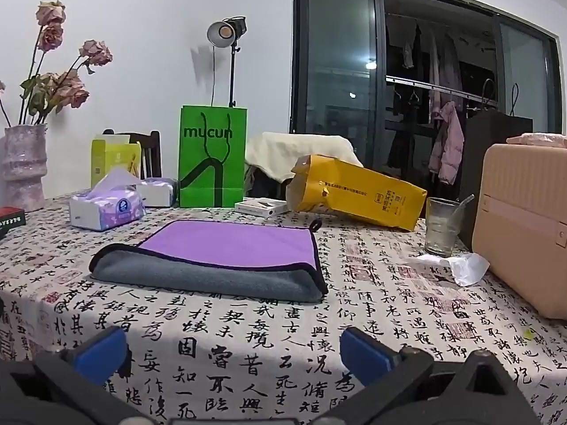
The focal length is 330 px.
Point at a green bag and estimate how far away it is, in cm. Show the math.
Location: (212, 133)
Edge pixels: (179, 156), (244, 158)
Size in pixels = sqrt((244 - 179)^2 + (158 - 156)^2) = 65 px
Actual size: about 17.3 cm
Distance from the camera = focal length * actual size / size in pixels = 330 * 17.3 / 65 = 87.8 cm
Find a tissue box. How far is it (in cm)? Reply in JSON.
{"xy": [158, 193], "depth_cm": 83.1}
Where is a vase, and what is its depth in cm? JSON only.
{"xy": [25, 143], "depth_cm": 70.6}
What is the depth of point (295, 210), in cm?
74.8
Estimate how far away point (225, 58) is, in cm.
193.9
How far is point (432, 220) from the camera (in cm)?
56.9
